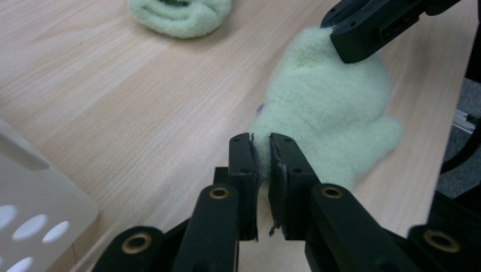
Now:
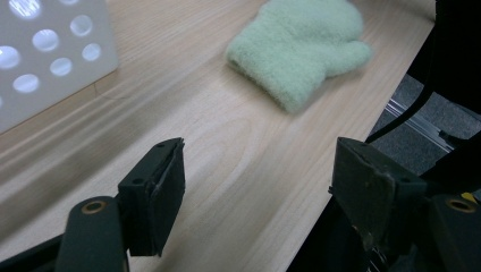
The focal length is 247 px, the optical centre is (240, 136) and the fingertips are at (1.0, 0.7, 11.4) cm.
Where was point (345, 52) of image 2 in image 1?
[373, 138]
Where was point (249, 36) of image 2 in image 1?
[261, 140]
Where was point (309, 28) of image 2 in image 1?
[334, 119]
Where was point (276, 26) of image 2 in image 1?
[293, 119]
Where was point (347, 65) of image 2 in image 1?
[377, 157]
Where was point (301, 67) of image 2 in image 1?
[324, 178]
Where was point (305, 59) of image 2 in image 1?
[330, 164]
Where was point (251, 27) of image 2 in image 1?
[261, 123]
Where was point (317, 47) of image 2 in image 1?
[341, 139]
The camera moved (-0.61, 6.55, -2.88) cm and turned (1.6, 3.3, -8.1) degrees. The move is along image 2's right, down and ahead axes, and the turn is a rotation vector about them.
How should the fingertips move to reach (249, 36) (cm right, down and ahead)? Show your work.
Same point in image 1: (261, 140)
Lens distortion: small
With the camera's turn undone = (261, 140) rotated by (-1.6, -3.3, 8.1) degrees = (246, 149)
Disparity in y = 149 − 36 = 113 px
Pixels from centre = 149 − 136 = 13 px
Depth = (focal length × move down − pixels from centre × move ahead) ÷ disparity = (247 × 6.55 − 13 × (-2.88)) ÷ 113 = (1617.85 − (-37.44)) ÷ 113 = 1655.29 ÷ 113 = 14.6 cm
Right of the camera = (x − centre x) × depth ÷ focal length = (249 − 240) × 14.6 ÷ 247 = 0.5 cm
Down from the camera = (y − centre y) × depth ÷ focal length = (36 − 136) × 14.6 ÷ 247 = -5.9 cm
From the fingertips = (right, down, depth) − fingertips = (0.5, -5.9, 14.6) − (1.0, 0.7, 11.4) = (-0.5, -6.6, 3.2) cm
Is that point where the fingertips would close? no
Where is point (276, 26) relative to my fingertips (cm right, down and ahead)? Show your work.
Same point in image 1: (293, 119)
Lens distortion: small
With the camera's turn undone = (293, 119) rotated by (-1.6, -3.3, 8.1) degrees = (280, 133)
Disparity in y = 133 − 26 = 107 px
Pixels from centre = 133 − 136 = -3 px
Depth = (focal length × move down − pixels from centre × move ahead) ÷ disparity = (247 × 6.55 − (-3) × (-2.88)) ÷ 107 = (1617.85 − 8.64) ÷ 107 = 1609.21 ÷ 107 = 15.0 cm
Right of the camera = (x − centre x) × depth ÷ focal length = (276 − 240) × 15.0 ÷ 247 = 2.2 cm
Down from the camera = (y − centre y) × depth ÷ focal length = (26 − 136) × 15.0 ÷ 247 = -6.7 cm
From the fingertips = (right, down, depth) − fingertips = (2.2, -6.7, 15.0) − (1.0, 0.7, 11.4) = (1.2, -7.4, 3.6) cm
Is that point where the fingertips would close? no
